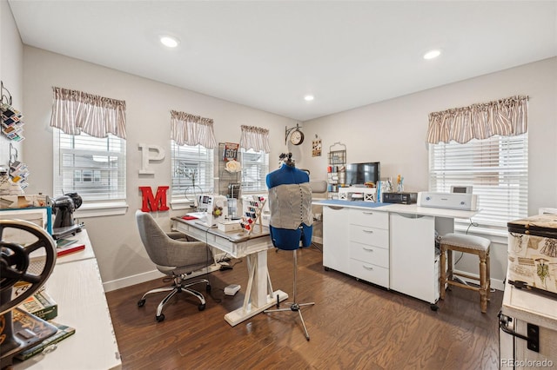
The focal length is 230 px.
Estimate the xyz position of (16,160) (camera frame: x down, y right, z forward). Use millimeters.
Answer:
(-212, -2230, 1921)

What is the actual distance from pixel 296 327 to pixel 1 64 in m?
2.96

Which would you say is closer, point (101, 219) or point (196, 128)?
point (101, 219)

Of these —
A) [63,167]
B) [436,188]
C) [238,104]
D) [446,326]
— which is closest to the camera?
[446,326]

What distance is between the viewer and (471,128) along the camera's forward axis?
9.26 feet

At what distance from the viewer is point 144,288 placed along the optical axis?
272 cm

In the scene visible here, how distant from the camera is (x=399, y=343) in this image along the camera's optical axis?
1790mm

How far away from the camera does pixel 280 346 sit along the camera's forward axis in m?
1.76

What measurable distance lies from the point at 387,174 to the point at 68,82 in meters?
4.32

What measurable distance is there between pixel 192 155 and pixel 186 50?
57.3 inches

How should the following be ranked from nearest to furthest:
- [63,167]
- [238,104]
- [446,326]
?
[446,326] → [63,167] → [238,104]

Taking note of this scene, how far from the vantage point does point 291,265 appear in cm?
341

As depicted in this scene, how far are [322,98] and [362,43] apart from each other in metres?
1.47

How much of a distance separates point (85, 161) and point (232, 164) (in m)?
1.80

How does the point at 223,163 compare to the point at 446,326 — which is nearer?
the point at 446,326

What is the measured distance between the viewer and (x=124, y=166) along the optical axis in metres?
2.76

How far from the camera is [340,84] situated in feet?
10.2

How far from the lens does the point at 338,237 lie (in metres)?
3.08

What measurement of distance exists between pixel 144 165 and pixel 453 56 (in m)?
3.76

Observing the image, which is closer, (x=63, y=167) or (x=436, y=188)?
(x=63, y=167)

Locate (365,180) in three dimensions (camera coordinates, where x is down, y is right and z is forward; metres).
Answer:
(-0.08, 1.40, 3.65)

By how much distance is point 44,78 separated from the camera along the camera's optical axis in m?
2.29

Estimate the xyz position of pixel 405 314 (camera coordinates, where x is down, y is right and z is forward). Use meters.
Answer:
(1.25, 1.22, 2.16)
